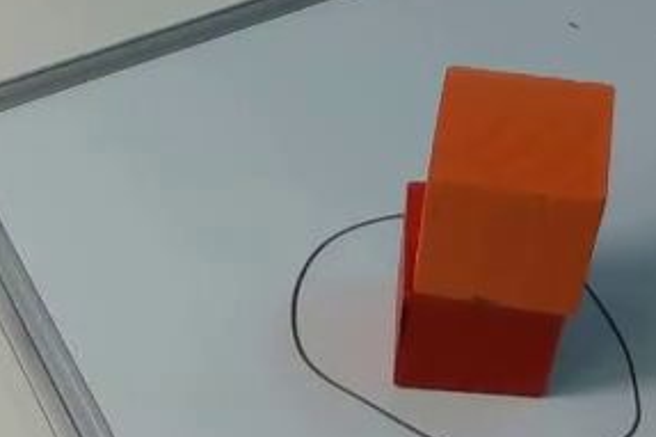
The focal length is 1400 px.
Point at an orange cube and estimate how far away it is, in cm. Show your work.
Location: (522, 140)
Opposite edges: (502, 305), (530, 76)
Span in pixels = √((530 − 502)² + (305 − 76)²) = 231 px
True span ≈ 6.9 cm
Distance = focal length × true span / span in pixels = 1400 × 6.9 / 231 = 41.8 cm
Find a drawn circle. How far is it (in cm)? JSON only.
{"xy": [634, 424], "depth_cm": 45.7}
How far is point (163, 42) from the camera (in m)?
0.607
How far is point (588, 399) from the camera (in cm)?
46.5
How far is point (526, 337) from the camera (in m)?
0.442
